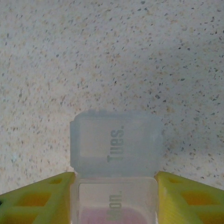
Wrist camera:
Q1. is pixel (192, 216) nearer to camera compared to pixel (35, 12)
Write 1 for yes and 0 for no.
A1. 1

Q2. depth from camera for pixel (202, 146)
(Unit: centimetres) Tell me briefly.
A2. Roughly 15.9 cm.

Q3. How much distance separates the camera from pixel (178, 162) (centimetres)? Answer in a sentence.
A3. It's about 16.1 cm away.

Q4. what depth is pixel (184, 116) at
(Unit: centimetres) Answer in a sentence.
A4. Its depth is about 16.7 cm.

Q5. Depth estimate for pixel (67, 31), please. (Unit: centimetres) Tell me briefly.
A5. Depth: 21.2 cm.

Q6. At what distance from the camera does pixel (191, 79) appear (centimetres)? Answer in a sentence.
A6. Pixel (191, 79) sits about 17.1 cm away.

